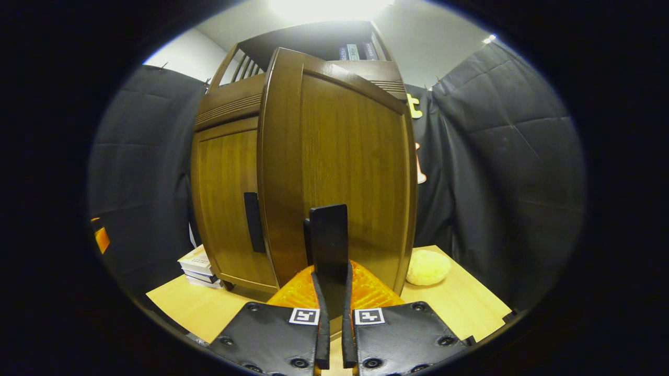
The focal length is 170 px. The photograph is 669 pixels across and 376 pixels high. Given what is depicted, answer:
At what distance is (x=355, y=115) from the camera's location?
0.199 m

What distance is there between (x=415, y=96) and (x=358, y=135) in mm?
1290

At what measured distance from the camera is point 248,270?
351mm

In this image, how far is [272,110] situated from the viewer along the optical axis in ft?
0.427

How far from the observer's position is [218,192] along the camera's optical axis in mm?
328

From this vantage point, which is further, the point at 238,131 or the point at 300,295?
the point at 238,131

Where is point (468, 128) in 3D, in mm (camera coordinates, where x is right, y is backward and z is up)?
(752, -667, 412)

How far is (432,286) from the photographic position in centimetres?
43.3

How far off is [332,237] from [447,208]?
3.528 feet

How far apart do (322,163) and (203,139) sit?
0.377m

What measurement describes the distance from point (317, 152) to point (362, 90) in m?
0.137

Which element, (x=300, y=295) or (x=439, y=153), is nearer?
(x=300, y=295)

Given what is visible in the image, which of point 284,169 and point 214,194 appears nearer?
point 284,169

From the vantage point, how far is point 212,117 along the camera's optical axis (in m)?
0.307

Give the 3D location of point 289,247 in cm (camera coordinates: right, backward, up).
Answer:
(-4.5, -14.9, -6.0)

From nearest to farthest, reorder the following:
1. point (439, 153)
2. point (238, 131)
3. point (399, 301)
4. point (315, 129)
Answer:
point (399, 301)
point (315, 129)
point (238, 131)
point (439, 153)

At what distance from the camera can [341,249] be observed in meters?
0.131

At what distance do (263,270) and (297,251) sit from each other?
281mm

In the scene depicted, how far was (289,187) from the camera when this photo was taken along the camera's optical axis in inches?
5.94

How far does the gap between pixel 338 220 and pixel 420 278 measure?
0.514 metres

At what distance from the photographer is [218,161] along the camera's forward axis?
1.051ft

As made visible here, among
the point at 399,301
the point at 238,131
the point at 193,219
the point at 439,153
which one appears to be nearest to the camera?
the point at 399,301

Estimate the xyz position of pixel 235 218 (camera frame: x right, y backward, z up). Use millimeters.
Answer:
(-229, -331, -68)
